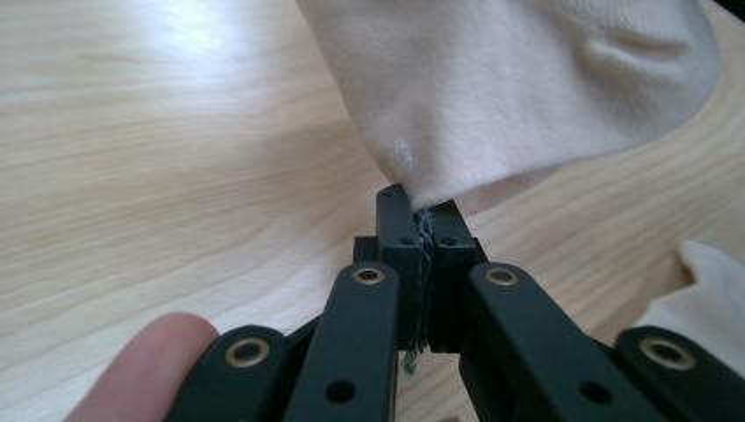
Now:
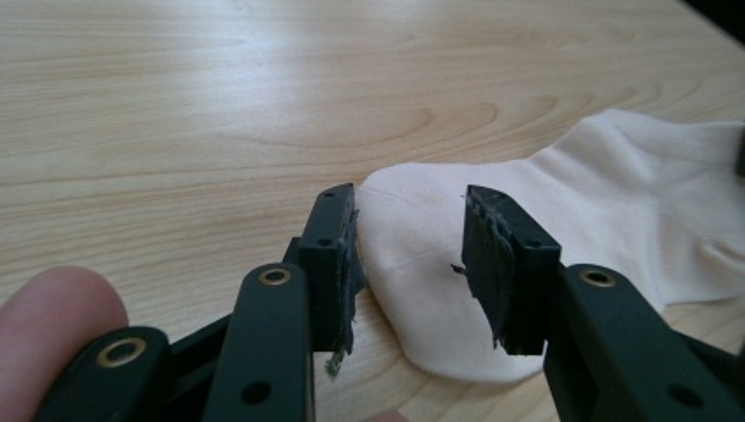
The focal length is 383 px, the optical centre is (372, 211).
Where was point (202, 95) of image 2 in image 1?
[72, 21]
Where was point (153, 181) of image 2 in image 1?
[18, 98]
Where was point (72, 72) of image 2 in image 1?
out of view
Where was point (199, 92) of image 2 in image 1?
[68, 18]
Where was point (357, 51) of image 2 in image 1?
out of view
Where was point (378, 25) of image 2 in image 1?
out of view
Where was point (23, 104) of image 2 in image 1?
out of view
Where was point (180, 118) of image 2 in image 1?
[46, 42]
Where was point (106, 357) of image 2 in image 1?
on the gripper
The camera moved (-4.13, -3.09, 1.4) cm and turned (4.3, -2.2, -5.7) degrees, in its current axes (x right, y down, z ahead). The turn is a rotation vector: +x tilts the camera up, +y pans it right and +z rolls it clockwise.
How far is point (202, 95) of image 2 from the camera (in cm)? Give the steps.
Same point in image 1: (72, 21)
Lens distortion: small
Without the rotation = (72, 21) rotated by (-4.3, 2.2, 5.7) degrees = (122, 34)
Disparity in x = 122 - 202 = -80 px
Pixels from centre = 122 - 372 = -250 px
Depth = (focal length * move right - pixels from centre * move ahead) / disparity = (383 * (-4.13) - (-250) * 1.4) / (-80) = (-1581.79 - (-350)) / (-80) = -1231.79 / (-80) = 15.4 cm
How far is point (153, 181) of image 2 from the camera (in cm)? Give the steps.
Same point in image 1: (18, 98)
Lens distortion: small
Without the rotation = (18, 98) rotated by (-4.3, 2.2, 5.7) degrees = (62, 100)
Disparity in x = 62 - 153 = -91 px
Pixels from centre = 62 - 372 = -310 px
Depth = (focal length * move right - pixels from centre * move ahead) / disparity = (383 * (-4.13) - (-310) * 1.4) / (-91) = (-1581.79 - (-434)) / (-91) = -1147.79 / (-91) = 12.6 cm
